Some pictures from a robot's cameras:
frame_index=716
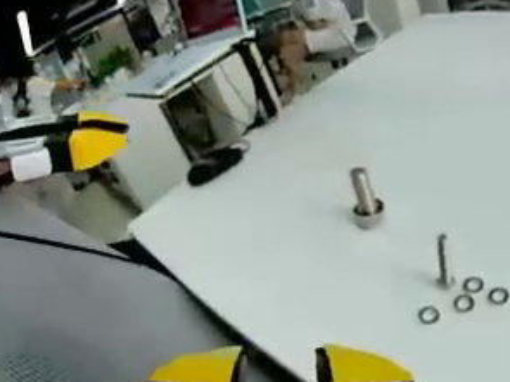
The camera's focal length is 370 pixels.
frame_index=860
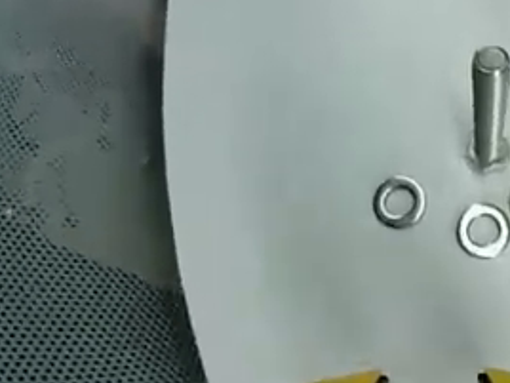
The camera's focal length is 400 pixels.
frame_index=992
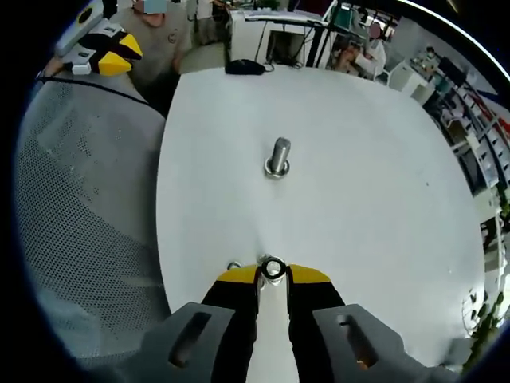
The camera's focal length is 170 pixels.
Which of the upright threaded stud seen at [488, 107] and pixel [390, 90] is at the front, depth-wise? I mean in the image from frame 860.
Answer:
The upright threaded stud seen at [488, 107] is closer.
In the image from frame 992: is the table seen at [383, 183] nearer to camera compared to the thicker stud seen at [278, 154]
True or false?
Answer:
false
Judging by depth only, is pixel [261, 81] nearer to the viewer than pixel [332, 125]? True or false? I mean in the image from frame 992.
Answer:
false
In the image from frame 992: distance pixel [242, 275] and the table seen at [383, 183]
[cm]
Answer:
About 32.1 centimetres.
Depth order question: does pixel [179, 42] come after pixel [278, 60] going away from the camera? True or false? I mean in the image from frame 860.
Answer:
true
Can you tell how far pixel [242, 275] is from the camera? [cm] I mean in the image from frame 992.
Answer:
About 9.4 centimetres.
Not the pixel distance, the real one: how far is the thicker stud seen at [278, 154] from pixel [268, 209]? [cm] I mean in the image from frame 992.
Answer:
Straight line: 7.7 centimetres.
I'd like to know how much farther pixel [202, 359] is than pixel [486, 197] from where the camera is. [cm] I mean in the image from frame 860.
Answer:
The gap is 3.8 centimetres.
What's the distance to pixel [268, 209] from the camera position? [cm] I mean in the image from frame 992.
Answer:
It's roughly 23.5 centimetres from the lens.
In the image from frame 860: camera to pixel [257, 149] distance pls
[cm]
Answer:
Somewhere near 18.5 centimetres.
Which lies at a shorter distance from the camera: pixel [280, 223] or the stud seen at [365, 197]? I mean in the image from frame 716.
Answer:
The stud seen at [365, 197].
